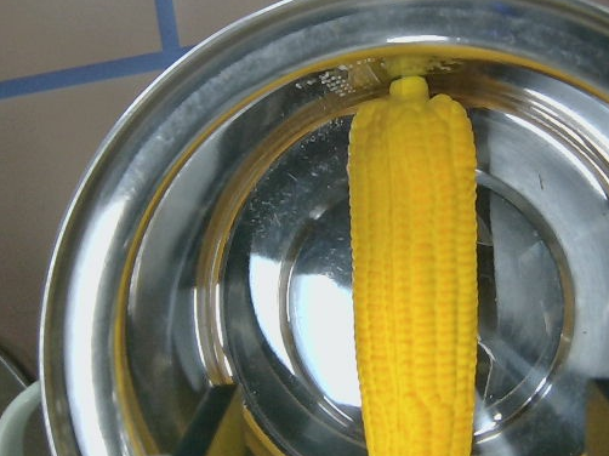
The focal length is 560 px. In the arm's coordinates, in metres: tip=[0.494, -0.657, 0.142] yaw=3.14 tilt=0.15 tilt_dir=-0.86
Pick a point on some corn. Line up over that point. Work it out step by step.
Corn: at (410, 165)
Going straight down, the gripper lands at: (415, 349)
Gap right in the picture ≈ 0.000 m
Gap up in the picture ≈ 0.068 m
Picture right, in the arm's axes = (cos(yaw), sin(yaw)) = (cos(3.14), sin(3.14)) = (-1.000, 0.002)
Picture up, in the arm's axes = (-sin(yaw), cos(yaw)) = (-0.002, -1.000)
Move = gap right × picture right + gap up × picture up = 0.000 × (-1.000, 0.002) + 0.068 × (-0.002, -1.000) = (0.000, -0.068) m
New position = tip + move = (0.494, -0.657) + (0.000, -0.068) = (0.494, -0.725) m
Distance to move = √(0.000² + (-0.068)²) = 0.068 m
Lined up before moving (within 0.02 m)? 0.068 ≥ 0.02, so no
